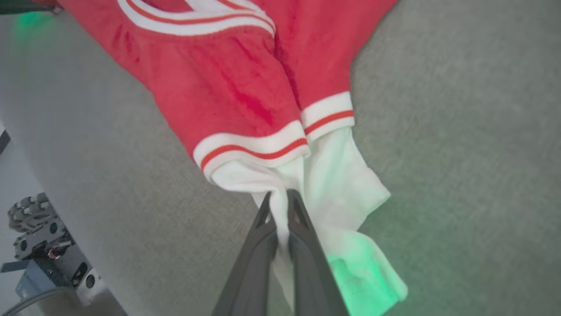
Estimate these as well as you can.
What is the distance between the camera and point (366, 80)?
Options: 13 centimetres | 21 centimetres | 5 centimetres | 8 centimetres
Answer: 13 centimetres
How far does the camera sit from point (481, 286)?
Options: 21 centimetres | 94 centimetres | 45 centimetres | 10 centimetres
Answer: 10 centimetres
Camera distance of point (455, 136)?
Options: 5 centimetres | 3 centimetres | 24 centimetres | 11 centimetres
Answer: 11 centimetres
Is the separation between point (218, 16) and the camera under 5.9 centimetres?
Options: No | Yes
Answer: No
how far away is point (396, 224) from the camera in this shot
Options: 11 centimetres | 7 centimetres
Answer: 11 centimetres
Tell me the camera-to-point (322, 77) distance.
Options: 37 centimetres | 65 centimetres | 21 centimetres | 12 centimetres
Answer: 12 centimetres
